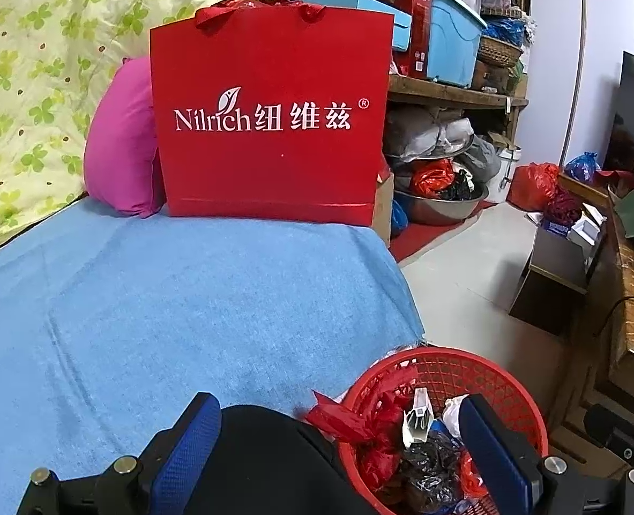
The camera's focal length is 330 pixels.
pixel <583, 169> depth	60 in.
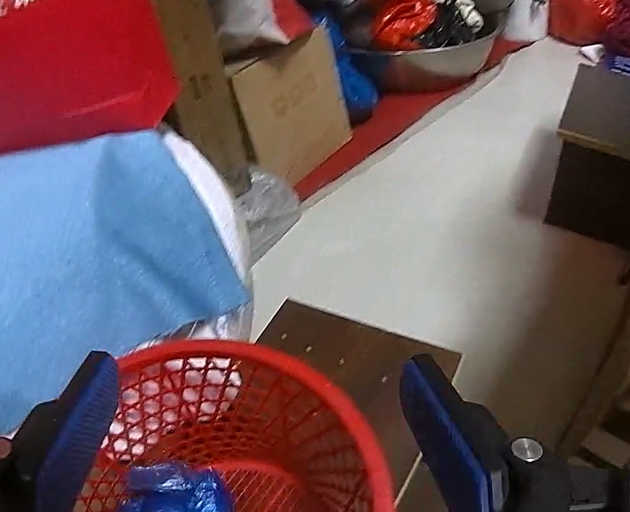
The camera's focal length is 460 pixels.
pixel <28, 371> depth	10 in.
